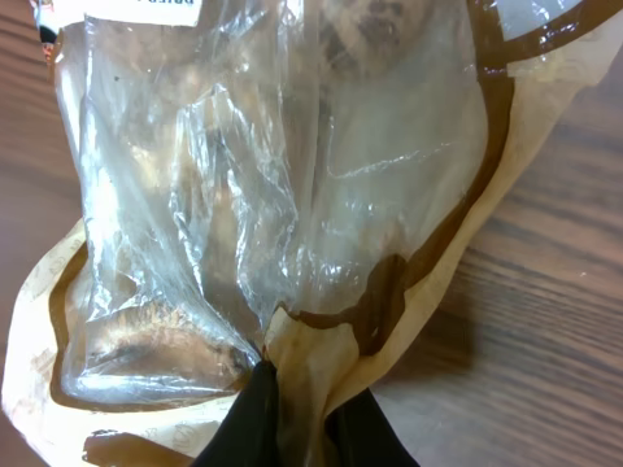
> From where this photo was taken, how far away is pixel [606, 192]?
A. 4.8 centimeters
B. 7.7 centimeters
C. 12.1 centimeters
C
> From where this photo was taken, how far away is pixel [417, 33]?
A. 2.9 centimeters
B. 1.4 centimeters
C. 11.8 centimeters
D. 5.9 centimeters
C
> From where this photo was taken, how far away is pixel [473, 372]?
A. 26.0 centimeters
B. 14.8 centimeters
B
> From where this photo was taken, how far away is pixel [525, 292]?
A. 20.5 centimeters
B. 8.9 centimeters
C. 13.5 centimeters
C
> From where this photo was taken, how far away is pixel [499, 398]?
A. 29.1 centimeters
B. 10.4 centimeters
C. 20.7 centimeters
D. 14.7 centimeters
D
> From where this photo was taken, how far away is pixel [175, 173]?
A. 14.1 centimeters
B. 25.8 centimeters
A
